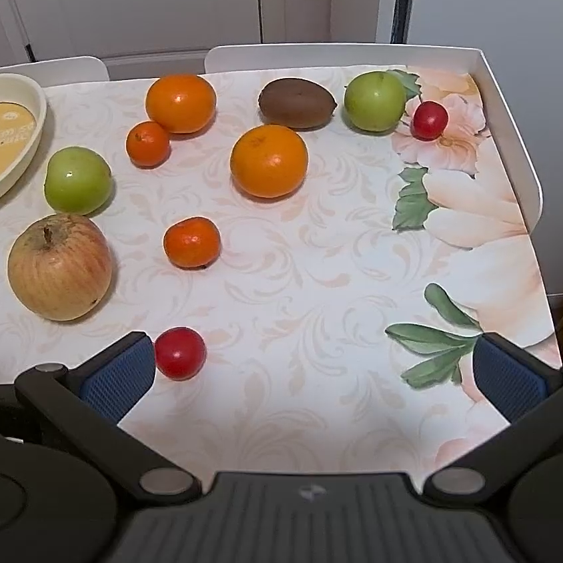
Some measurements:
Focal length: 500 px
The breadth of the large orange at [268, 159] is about 5.8 cm.
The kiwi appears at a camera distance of 41.2 cm.
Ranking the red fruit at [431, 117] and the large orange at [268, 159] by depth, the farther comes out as the red fruit.
